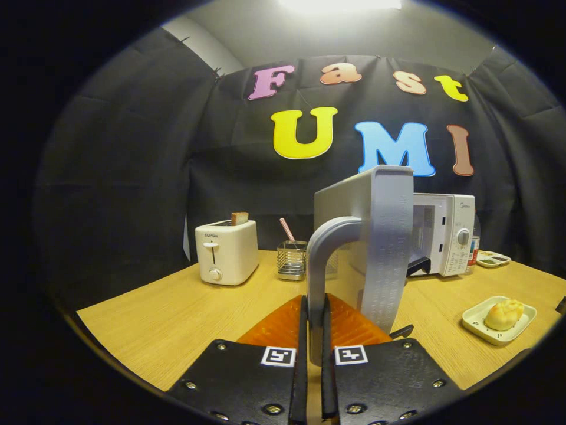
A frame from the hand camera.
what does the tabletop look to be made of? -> Light wood or wood laminate
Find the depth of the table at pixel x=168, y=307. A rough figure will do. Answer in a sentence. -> The table at pixel x=168, y=307 appears at a camera distance of 0.32 meters.
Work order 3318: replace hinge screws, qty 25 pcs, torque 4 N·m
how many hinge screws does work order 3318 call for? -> Work order 3318 calls for 25 pcs of hinge screws.
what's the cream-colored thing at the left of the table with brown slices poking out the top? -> It's a toaster with bread in it.
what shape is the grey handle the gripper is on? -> It's a curved hook shape, bending over at the top toward the door and running straight down.
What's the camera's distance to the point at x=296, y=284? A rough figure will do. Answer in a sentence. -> From the lens, the point at x=296, y=284 is about 0.44 meters away.
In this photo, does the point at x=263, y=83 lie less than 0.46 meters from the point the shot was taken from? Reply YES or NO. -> NO
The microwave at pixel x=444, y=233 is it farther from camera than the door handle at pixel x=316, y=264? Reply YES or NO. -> YES
